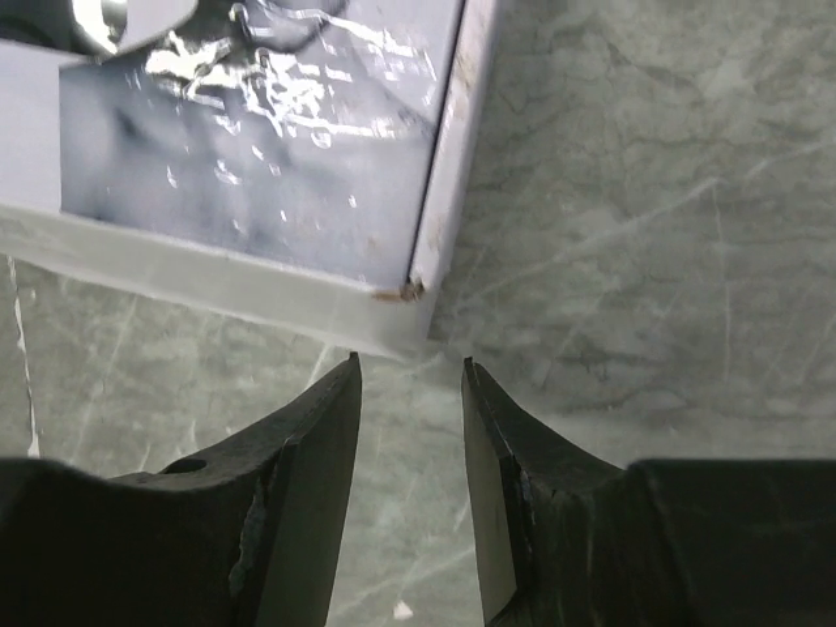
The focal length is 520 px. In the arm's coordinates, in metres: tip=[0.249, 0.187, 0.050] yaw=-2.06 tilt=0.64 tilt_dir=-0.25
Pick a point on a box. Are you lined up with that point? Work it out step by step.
Box: pixel (263, 162)
Going straight down, the gripper lands at: (432, 335)
Gap right in the image ≈ -0.029 m
Gap up in the image ≈ 0.058 m
Image right, in the arm's axes = (cos(yaw), sin(yaw)) = (cos(-2.06), sin(-2.06)) = (-0.470, -0.883)
Image up, in the arm's axes = (-sin(yaw), cos(yaw)) = (0.883, -0.470)
Move = gap right × image right + gap up × image up = -0.029 × (-0.470, -0.883) + 0.058 × (0.883, -0.470) = (0.065, -0.002) m
Goal = tip + move = (0.249, 0.187) + (0.065, -0.002) = (0.314, 0.185) m
Distance to move = √(0.065² + (-0.002)²) = 0.065 m
Lined up (within 0.02 m)? 0.065 ≥ 0.02, so no
